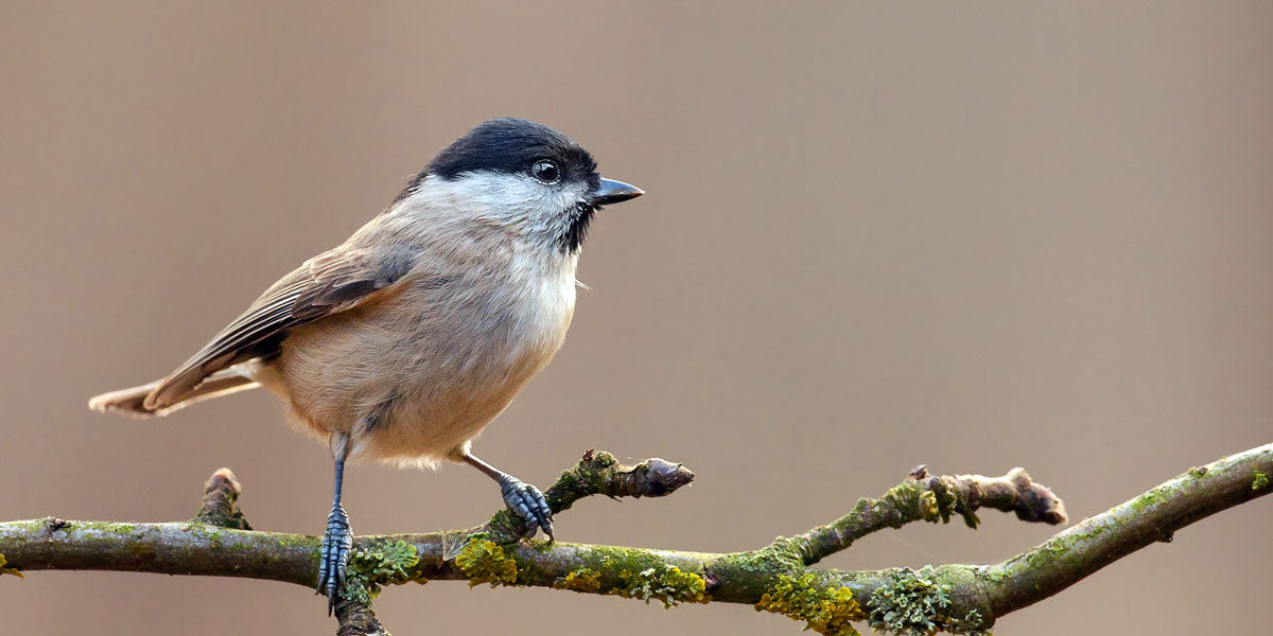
the small bird distance to camera:
22 centimetres.
